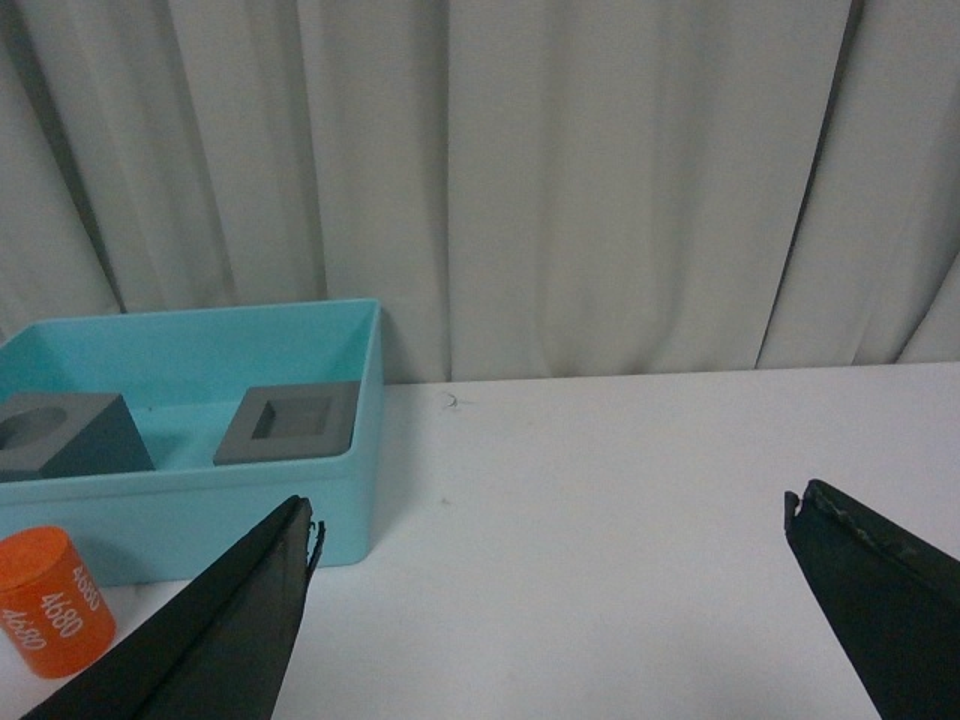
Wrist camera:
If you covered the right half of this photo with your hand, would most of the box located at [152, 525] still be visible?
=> yes
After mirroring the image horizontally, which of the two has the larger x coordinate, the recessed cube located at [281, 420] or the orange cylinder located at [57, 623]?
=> the orange cylinder
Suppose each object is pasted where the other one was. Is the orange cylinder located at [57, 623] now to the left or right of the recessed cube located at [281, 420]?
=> right
